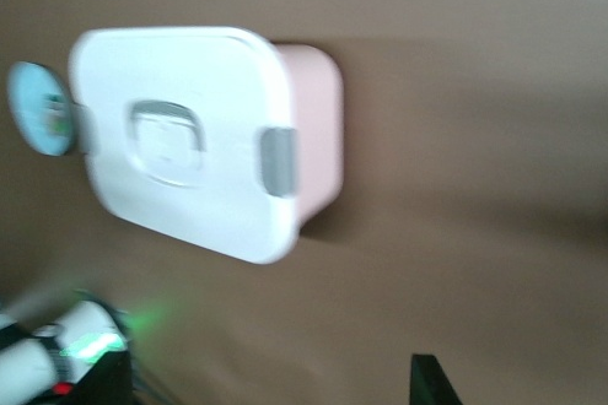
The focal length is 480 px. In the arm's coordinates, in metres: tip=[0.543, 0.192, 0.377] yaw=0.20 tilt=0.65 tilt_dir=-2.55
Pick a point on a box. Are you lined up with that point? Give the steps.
Box: at (188, 141)
Where the gripper would land if lowered vertically: (519, 141)
Offset right in the picture ≈ -0.300 m
Offset up in the picture ≈ -0.009 m
Picture right, in the arm's axes = (cos(yaw), sin(yaw)) = (cos(0.20), sin(0.20)) = (0.980, 0.199)
Picture up, in the arm's axes = (-sin(yaw), cos(yaw)) = (-0.199, 0.980)
Move = offset right × picture right + offset up × picture up = -0.300 × (0.980, 0.199) + (-0.009) × (-0.199, 0.980) = (-0.292, -0.069) m
Goal = tip + move = (0.543, 0.192) + (-0.292, -0.069) = (0.251, 0.123) m
Length of the move = √((-0.292)² + (-0.069)²) = 0.300 m
Lined up (within 0.02 m)? 0.300 ≥ 0.02, so no
